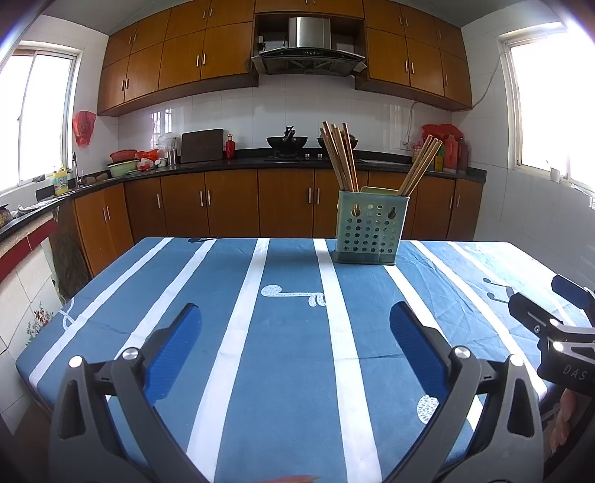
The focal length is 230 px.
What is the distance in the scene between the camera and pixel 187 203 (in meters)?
1.48

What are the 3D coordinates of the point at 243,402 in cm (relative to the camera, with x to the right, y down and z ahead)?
(-5.0, 14.9, 17.0)

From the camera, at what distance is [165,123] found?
1.73 m

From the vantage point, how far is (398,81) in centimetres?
133.9

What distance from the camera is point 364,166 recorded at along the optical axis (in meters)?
1.42

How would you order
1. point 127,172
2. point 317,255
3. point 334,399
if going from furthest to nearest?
point 127,172 > point 317,255 > point 334,399

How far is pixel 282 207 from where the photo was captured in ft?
4.98

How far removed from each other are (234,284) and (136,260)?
0.847 feet

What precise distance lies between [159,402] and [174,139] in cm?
219.6

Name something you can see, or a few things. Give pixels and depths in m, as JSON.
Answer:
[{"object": "pale green perforated utensil holder", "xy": [370, 230], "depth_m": 0.405}, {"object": "counter", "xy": [223, 164], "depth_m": 1.471}]

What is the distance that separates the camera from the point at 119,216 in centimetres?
138.1

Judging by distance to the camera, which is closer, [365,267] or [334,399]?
[334,399]

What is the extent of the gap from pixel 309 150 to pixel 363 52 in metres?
1.01

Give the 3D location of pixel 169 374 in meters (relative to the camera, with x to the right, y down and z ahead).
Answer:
(-0.052, 0.053, 0.070)

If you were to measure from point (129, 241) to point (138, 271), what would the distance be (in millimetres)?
1578

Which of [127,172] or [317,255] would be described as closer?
[317,255]

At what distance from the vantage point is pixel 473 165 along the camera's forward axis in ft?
5.10

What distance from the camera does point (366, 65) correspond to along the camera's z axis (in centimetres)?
132.2
